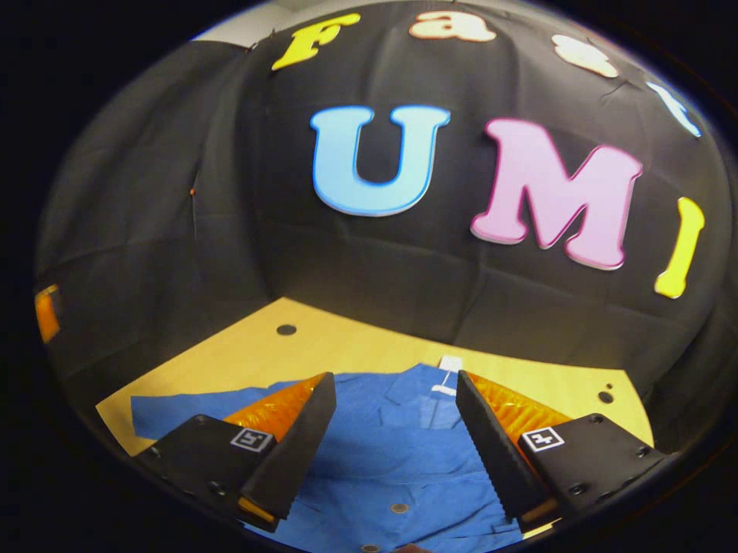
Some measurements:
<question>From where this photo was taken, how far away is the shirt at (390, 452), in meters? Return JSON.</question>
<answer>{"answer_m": 0.249}</answer>
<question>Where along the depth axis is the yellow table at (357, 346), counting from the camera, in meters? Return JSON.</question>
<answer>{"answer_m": 0.570}</answer>
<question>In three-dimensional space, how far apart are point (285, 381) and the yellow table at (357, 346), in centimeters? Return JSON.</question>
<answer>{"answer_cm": 20.7}</answer>
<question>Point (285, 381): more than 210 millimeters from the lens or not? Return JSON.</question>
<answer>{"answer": true}</answer>
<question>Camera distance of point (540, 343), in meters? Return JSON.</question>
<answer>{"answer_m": 0.490}</answer>
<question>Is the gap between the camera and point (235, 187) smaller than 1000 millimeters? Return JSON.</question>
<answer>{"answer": true}</answer>
